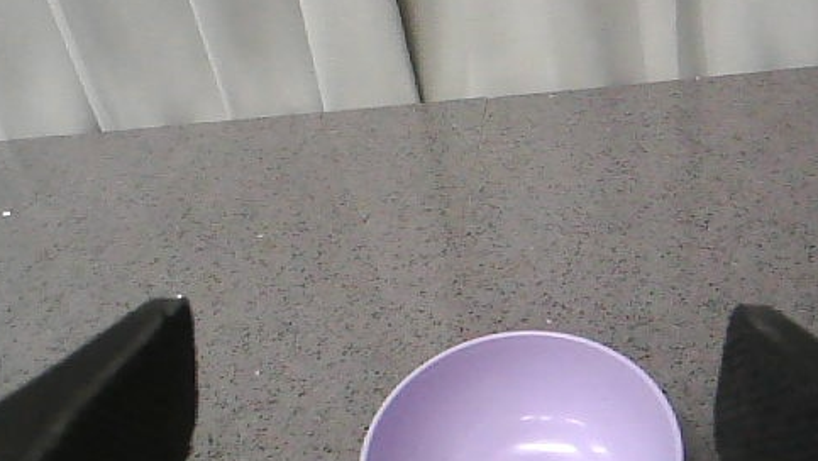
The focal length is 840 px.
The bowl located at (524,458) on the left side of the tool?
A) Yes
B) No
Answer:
B) No
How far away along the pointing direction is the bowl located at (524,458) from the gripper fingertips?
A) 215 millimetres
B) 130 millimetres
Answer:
A) 215 millimetres
